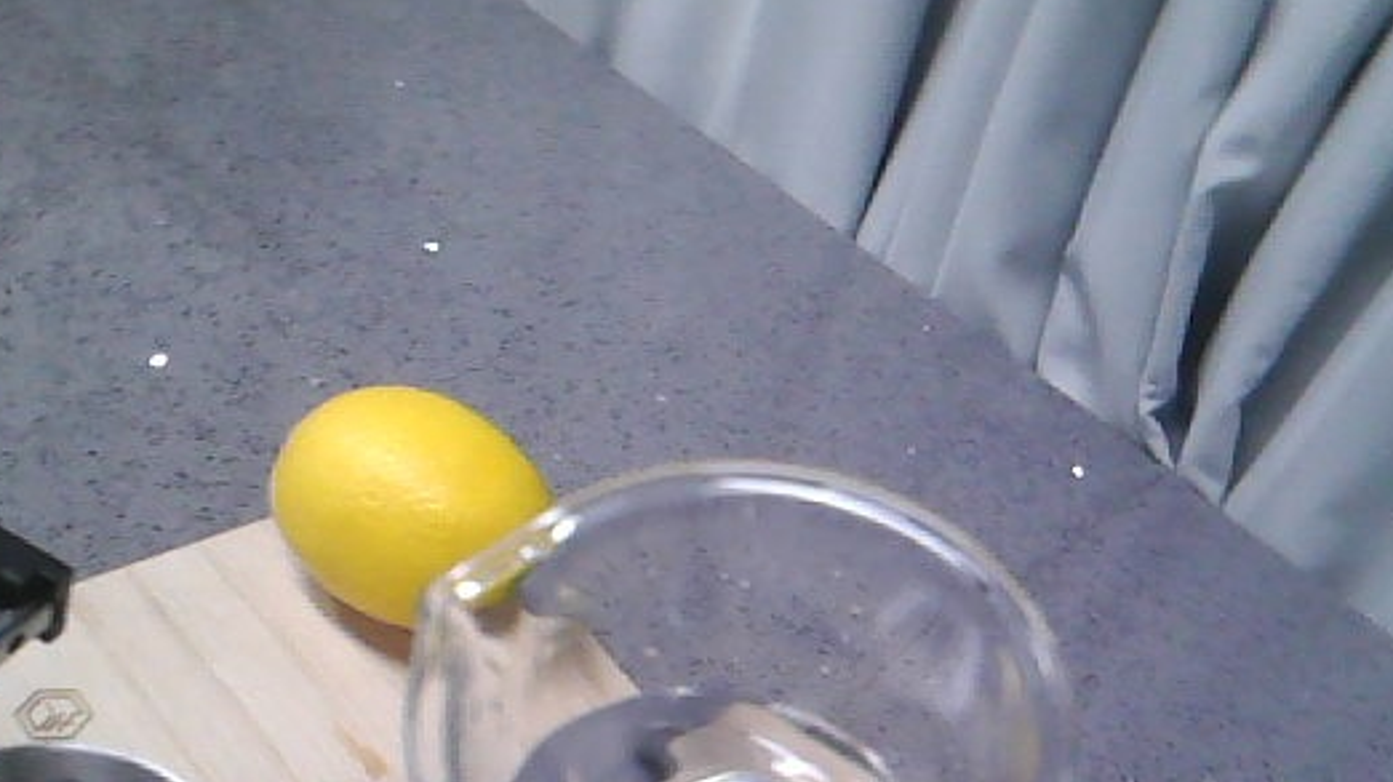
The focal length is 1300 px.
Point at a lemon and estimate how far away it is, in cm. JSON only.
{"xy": [398, 479], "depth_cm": 34.2}
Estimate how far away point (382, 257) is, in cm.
54.7
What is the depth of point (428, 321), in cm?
52.4
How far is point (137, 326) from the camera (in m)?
0.469
